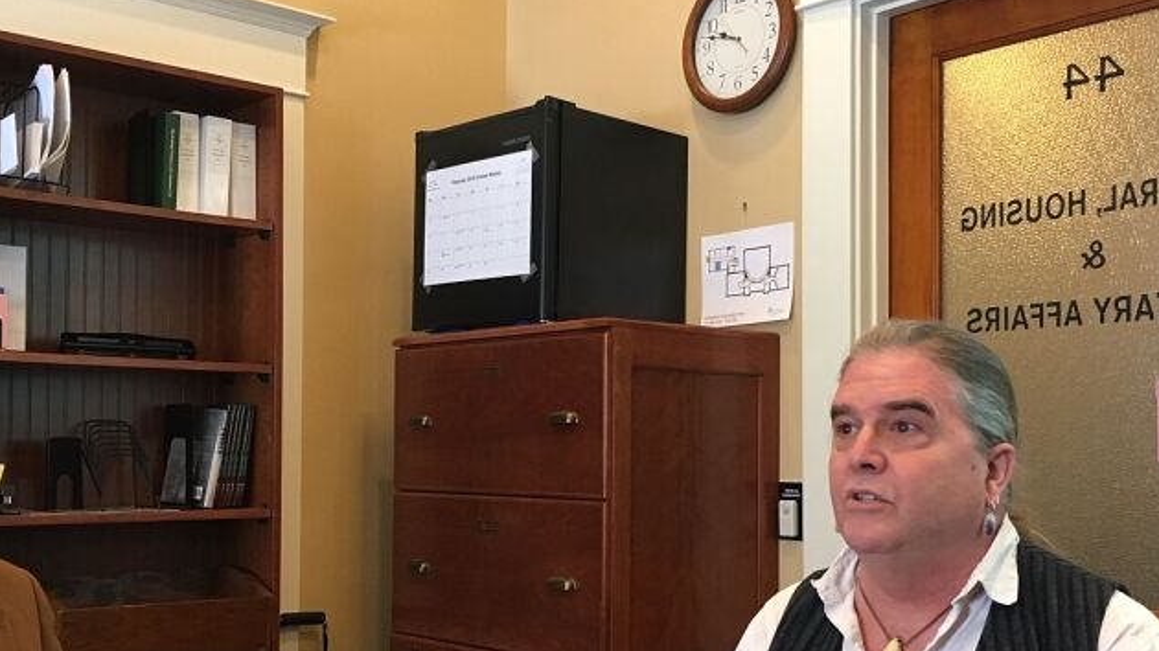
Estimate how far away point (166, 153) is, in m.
2.990
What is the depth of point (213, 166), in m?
3.049
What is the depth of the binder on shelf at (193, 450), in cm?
307.0
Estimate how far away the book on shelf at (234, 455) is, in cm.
304.3
